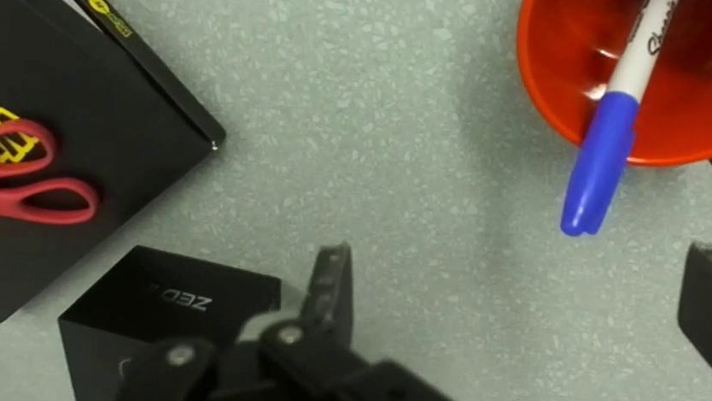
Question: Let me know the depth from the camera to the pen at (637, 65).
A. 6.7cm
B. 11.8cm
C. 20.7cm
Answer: C

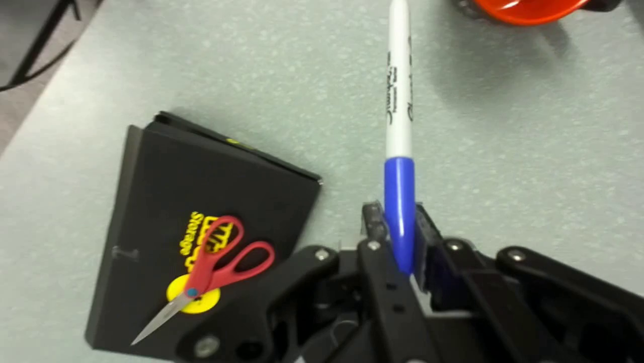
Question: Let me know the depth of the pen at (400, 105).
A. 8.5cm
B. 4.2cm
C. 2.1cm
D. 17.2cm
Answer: D

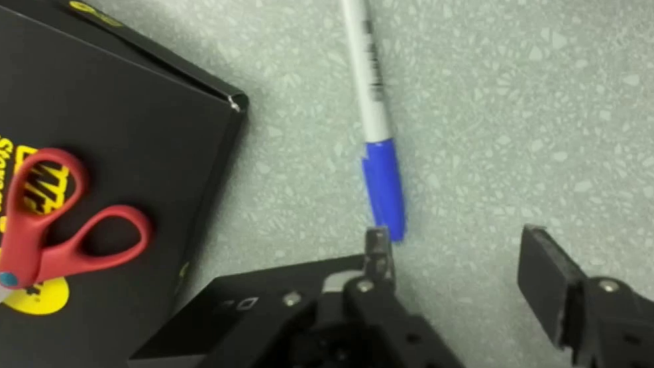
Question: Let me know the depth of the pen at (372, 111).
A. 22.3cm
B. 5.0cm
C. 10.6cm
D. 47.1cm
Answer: A

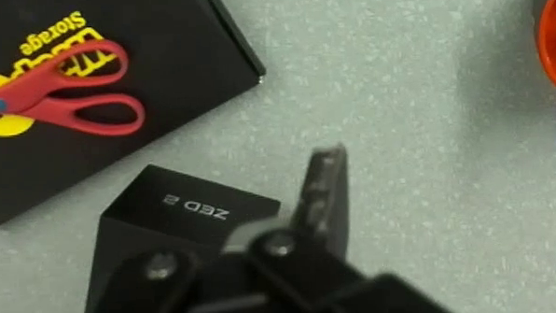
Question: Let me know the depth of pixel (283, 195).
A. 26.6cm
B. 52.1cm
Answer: B

